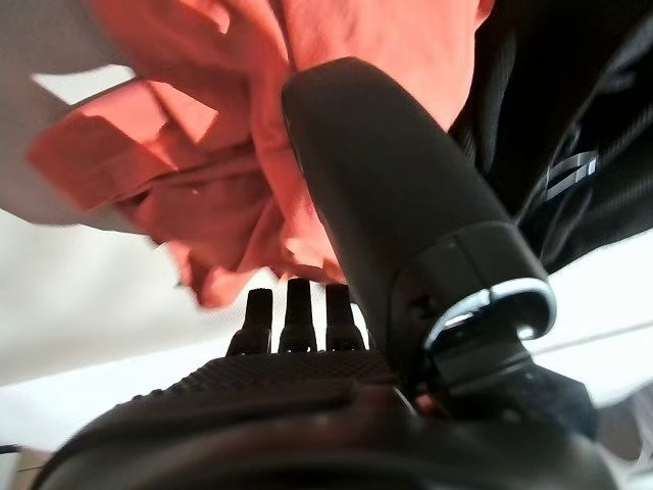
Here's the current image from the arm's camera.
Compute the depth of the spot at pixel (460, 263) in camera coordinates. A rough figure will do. About 5 centimeters.
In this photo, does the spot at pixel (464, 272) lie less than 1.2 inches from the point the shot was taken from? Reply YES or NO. NO.
